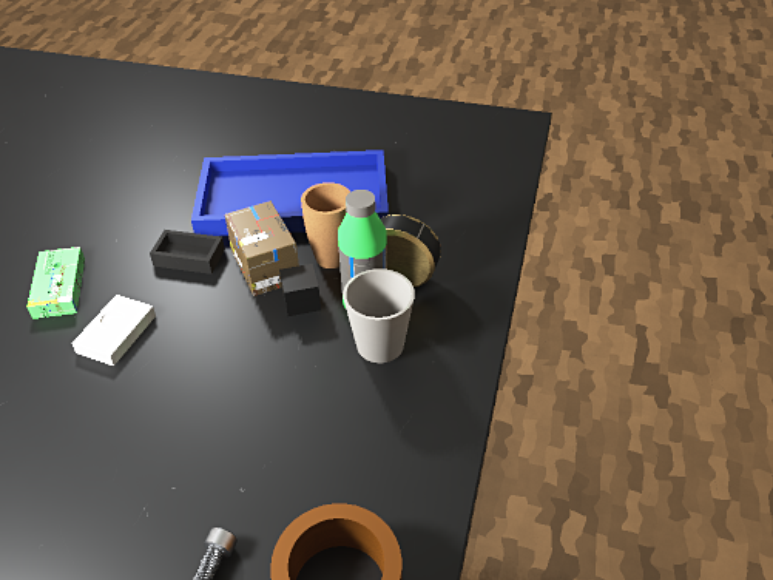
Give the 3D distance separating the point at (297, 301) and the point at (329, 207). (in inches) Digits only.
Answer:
5.0
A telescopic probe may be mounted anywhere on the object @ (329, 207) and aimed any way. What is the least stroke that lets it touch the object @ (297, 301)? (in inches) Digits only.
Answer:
1.1
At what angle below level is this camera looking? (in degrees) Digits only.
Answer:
45
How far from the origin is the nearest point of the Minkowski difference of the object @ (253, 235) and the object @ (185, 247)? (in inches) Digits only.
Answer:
0.4
